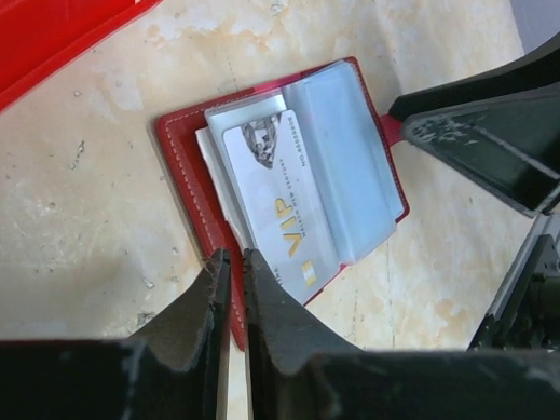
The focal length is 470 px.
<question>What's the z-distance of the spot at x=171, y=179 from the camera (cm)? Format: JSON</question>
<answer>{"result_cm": 18.0}</answer>
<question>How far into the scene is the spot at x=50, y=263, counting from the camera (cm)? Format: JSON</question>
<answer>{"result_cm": 14.1}</answer>
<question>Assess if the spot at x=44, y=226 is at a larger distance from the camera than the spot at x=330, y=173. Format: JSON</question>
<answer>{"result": false}</answer>
